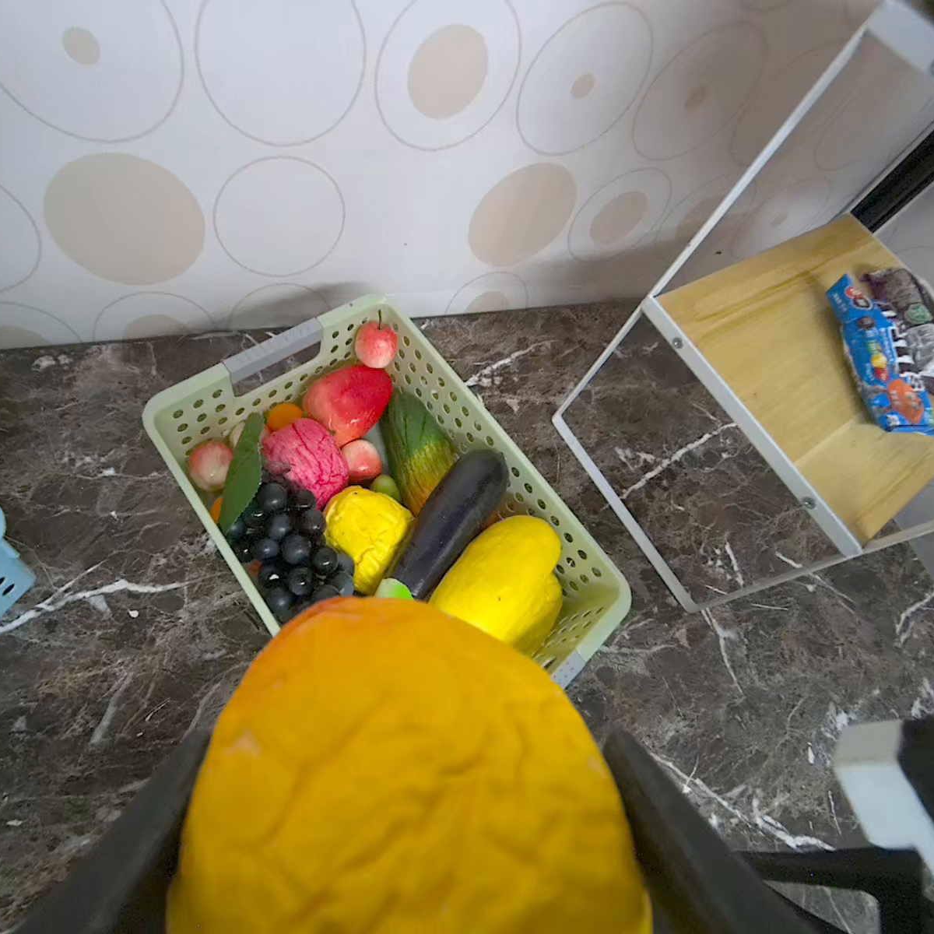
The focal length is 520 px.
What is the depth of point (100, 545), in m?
0.377
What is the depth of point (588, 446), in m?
0.515
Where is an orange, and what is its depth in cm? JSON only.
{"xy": [410, 767], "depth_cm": 6.6}
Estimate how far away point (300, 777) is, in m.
0.067
